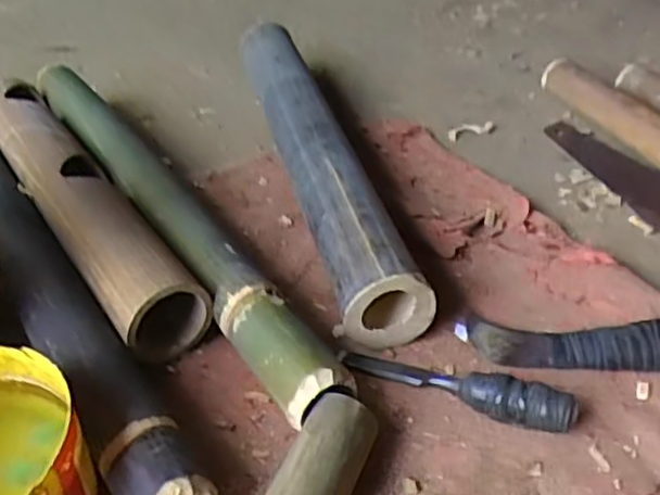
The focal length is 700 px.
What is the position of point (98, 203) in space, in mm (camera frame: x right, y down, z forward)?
(-221, -42, 667)

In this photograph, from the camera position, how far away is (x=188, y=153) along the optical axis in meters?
0.935

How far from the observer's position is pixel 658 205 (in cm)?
77.5

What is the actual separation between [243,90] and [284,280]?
19.16 inches

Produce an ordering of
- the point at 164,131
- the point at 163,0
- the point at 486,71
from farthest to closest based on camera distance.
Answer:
the point at 163,0 → the point at 486,71 → the point at 164,131

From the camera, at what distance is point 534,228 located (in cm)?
75.3

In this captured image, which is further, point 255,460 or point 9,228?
point 9,228

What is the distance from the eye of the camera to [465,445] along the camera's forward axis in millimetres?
549

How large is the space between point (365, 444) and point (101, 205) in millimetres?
342

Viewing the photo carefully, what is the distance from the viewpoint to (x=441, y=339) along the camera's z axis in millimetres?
632

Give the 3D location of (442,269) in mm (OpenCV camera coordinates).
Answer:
(113, 22, 704)

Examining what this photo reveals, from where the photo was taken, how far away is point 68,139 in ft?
2.543

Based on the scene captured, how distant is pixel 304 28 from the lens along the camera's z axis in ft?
4.242

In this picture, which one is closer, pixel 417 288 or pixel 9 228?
pixel 417 288

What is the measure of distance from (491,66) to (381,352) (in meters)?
0.668

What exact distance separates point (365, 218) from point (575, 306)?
0.701 feet

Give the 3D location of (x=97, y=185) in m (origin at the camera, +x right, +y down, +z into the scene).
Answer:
(-0.233, -0.063, 0.701)

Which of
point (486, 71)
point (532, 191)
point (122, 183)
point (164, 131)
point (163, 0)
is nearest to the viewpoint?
point (122, 183)

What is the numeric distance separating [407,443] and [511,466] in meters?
0.080

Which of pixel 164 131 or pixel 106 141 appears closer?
pixel 106 141

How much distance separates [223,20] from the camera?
137.1cm

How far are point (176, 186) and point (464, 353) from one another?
1.140ft

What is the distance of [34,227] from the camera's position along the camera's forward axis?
681 millimetres
